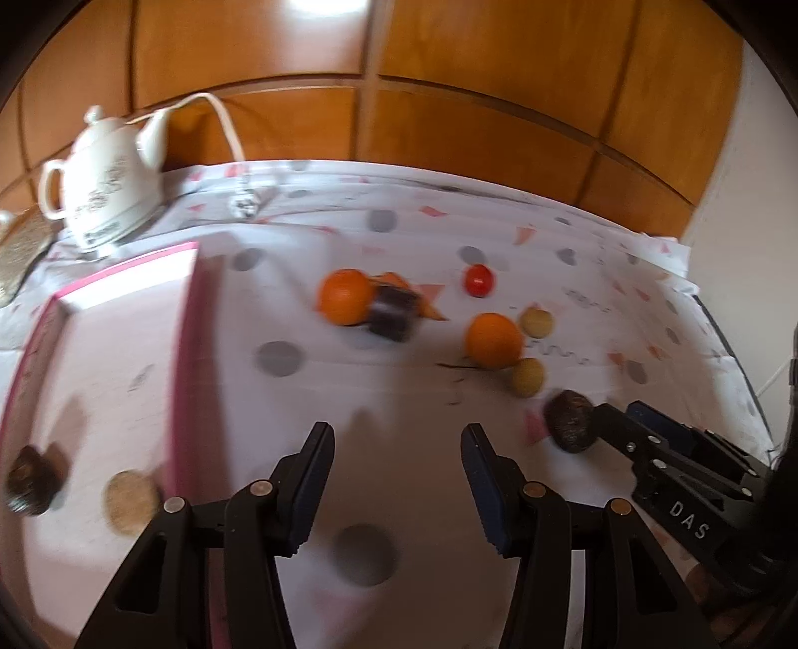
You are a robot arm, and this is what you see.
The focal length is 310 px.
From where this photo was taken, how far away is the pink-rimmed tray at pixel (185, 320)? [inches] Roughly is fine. 6 in
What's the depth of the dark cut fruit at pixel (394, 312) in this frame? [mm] 183 mm
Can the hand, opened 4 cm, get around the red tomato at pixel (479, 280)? yes
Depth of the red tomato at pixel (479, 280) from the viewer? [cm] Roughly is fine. 24 cm
